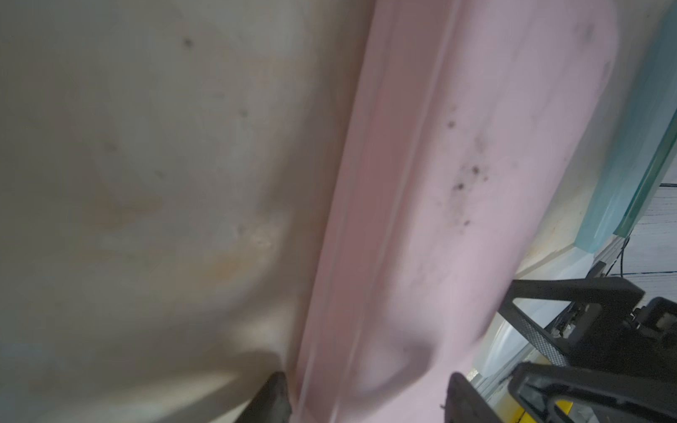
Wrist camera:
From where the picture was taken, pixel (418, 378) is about 9.0cm away.
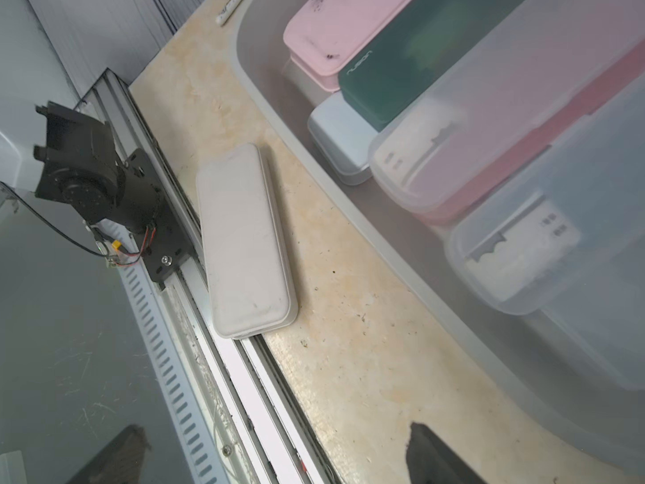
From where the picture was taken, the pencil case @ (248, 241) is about 31.1cm away.
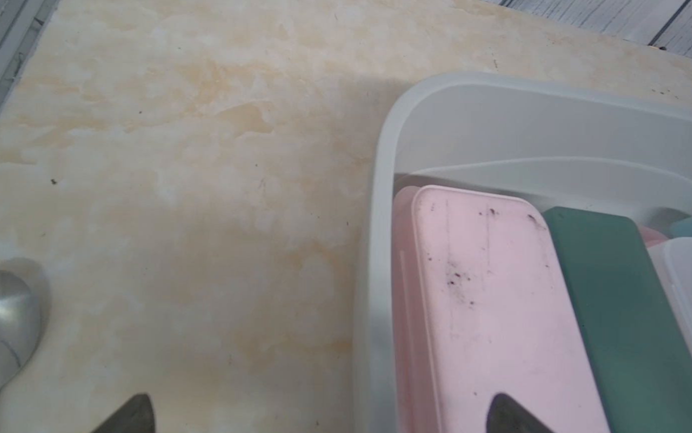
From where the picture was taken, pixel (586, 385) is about 16.8cm away.
